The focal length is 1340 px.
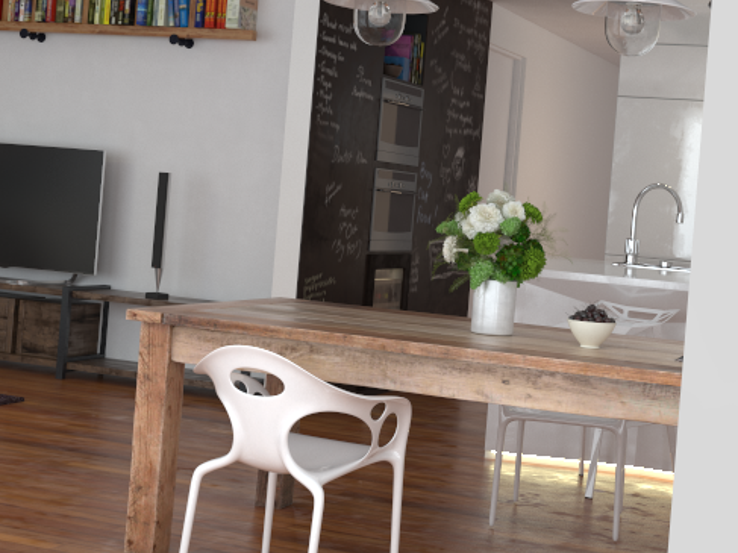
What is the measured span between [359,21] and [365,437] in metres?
2.68

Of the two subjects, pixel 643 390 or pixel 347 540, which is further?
pixel 347 540

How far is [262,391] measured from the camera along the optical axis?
403cm

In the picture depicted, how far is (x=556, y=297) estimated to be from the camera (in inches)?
230

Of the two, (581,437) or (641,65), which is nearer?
(581,437)

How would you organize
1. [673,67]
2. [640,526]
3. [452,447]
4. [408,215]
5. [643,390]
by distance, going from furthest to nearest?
[408,215] → [673,67] → [452,447] → [640,526] → [643,390]

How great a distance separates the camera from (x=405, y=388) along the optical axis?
149 inches

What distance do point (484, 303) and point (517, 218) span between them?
28 centimetres

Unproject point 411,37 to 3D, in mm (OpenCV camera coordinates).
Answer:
(247, -1403, 7833)

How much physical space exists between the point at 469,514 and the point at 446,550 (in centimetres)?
55

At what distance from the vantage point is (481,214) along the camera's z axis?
4.04 metres

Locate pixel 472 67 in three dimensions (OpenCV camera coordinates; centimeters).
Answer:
(67, -136, 867)

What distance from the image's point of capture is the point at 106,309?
26.0 feet

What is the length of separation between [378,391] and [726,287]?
6.31 meters

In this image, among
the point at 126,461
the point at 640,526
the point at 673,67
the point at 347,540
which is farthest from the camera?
the point at 673,67

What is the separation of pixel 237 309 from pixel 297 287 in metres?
2.46

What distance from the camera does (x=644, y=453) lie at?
5.76 meters

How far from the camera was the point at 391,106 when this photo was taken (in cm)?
758

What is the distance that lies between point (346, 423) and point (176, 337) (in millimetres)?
2746

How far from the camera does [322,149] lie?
6871mm

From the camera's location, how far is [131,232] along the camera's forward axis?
7.84 m

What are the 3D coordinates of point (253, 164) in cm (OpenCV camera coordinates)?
(-63, -62, 750)

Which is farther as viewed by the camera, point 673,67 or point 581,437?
point 673,67
